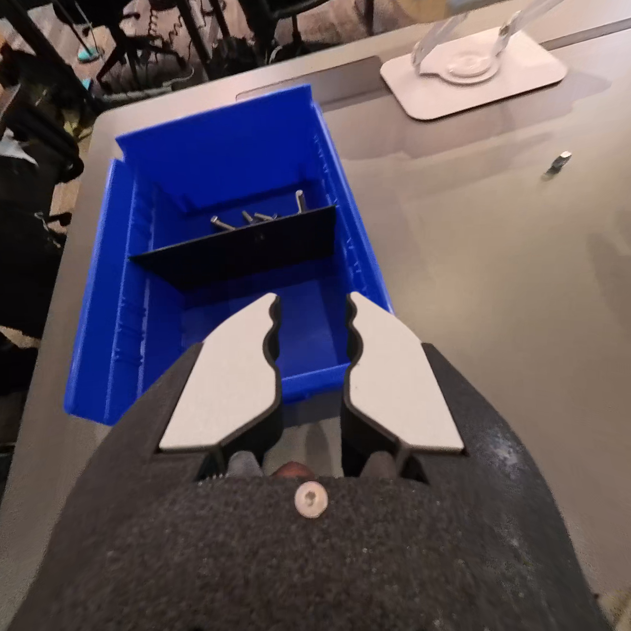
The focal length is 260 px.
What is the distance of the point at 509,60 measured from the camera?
396 mm

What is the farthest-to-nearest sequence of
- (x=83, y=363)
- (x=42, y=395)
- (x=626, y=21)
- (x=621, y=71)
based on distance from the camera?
(x=626, y=21) > (x=621, y=71) > (x=42, y=395) > (x=83, y=363)

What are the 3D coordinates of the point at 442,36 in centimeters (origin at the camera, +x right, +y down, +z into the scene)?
(16.0, -35.0, 33.2)

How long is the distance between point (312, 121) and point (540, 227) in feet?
0.886

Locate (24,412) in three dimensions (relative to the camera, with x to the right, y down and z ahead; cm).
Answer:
(-30.9, 10.4, 28.1)

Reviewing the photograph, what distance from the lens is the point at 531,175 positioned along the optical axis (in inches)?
12.33

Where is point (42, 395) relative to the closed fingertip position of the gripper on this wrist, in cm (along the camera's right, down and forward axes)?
(-29.4, 9.6, 14.3)

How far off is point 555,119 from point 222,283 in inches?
18.64

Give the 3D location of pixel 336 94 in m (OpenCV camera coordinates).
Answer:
(0.033, -0.359, 0.429)

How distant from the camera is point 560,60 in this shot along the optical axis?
387 mm

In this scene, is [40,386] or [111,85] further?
[111,85]

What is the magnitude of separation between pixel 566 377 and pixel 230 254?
323mm

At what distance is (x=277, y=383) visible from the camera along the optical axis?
0.256 feet

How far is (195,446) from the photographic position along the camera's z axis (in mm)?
62

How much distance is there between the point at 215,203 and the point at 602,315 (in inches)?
17.41

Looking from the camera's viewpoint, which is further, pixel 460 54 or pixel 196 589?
pixel 460 54

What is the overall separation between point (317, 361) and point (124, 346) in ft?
0.539

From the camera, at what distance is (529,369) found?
0.761 feet

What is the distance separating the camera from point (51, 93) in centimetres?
172.8

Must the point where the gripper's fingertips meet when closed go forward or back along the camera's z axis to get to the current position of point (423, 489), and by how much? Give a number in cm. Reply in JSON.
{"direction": "back", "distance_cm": 9.3}

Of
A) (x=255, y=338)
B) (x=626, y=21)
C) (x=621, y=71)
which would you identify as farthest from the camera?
(x=626, y=21)

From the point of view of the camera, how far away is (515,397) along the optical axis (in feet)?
0.737

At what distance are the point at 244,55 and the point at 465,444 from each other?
236.5 centimetres

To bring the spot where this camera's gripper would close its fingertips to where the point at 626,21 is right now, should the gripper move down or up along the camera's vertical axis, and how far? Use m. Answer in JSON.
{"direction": "up", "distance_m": 0.434}

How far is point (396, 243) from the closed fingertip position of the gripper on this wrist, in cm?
19.9

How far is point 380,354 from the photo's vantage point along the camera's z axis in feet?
0.290
